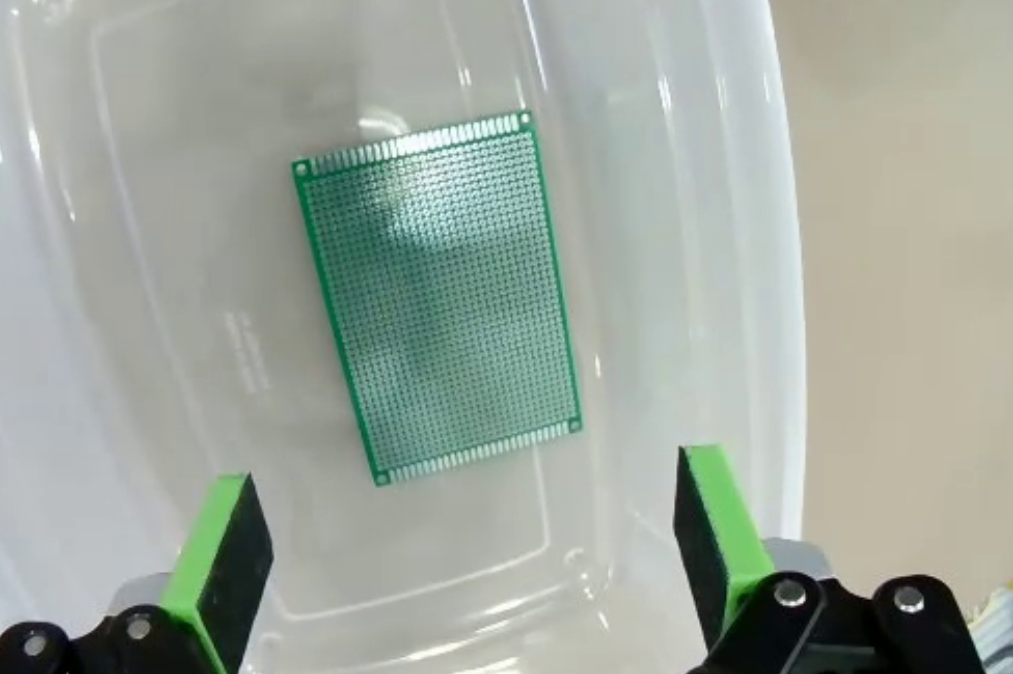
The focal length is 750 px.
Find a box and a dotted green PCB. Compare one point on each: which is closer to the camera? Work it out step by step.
Box: pixel (754, 173), depth ≈ 16.1 cm
Dotted green PCB: pixel (439, 297), depth ≈ 25.4 cm
Depths: 16.1 < 25.4
Closer: box
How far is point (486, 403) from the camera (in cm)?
26.8
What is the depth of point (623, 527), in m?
0.295
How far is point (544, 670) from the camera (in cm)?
30.8
